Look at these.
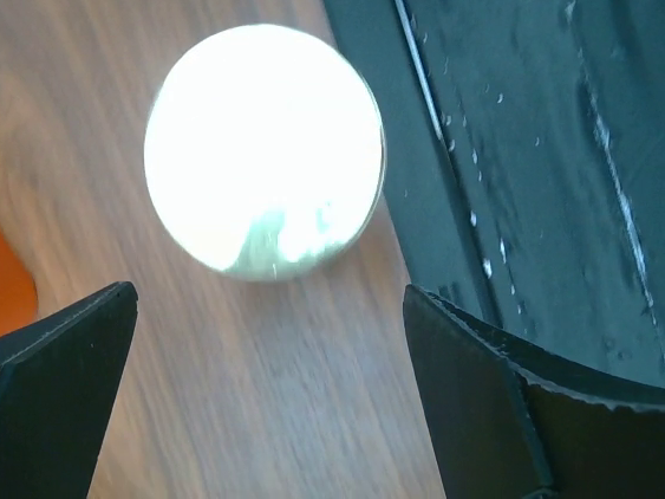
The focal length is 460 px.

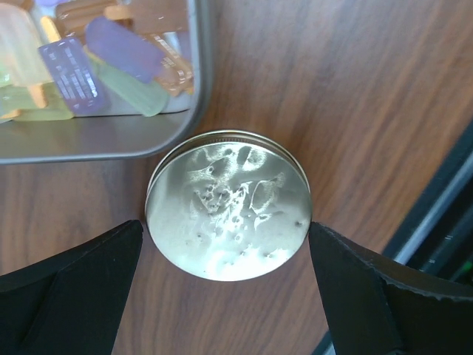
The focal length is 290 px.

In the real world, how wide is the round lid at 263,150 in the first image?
8.1 cm
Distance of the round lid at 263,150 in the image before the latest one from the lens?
14.6 cm
